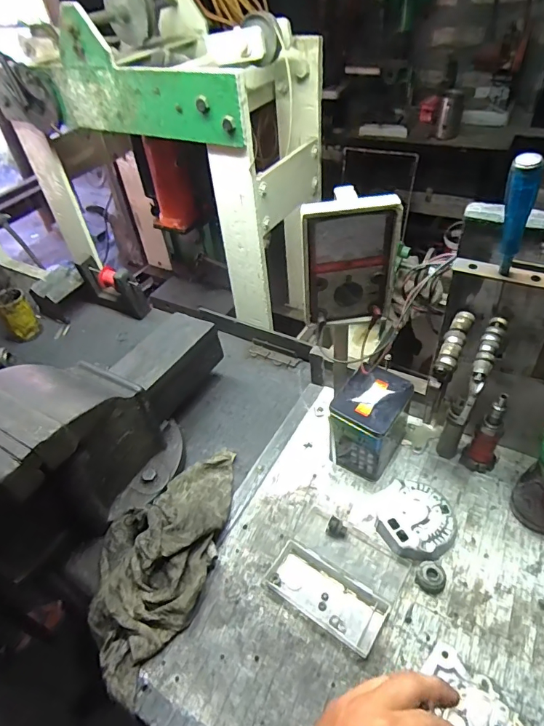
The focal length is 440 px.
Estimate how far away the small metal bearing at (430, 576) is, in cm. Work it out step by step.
Opposite edges: (431, 561), (431, 595)
Actual size ~ 4.6 cm
Size in the image = 595 - 561 = 34 px
Distance = focal length * actual size / size in the image = 440 * 4.6 / 34 = 59.5 cm
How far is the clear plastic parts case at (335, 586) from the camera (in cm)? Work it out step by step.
Opposite edges: (284, 545), (389, 613)
Actual size ~ 17.5 cm
Size in the image = sqrt((389 - 284)**2 + (613 - 545)**2) = 125 px
Distance = focal length * actual size / size in the image = 440 * 17.5 / 125 = 61.6 cm
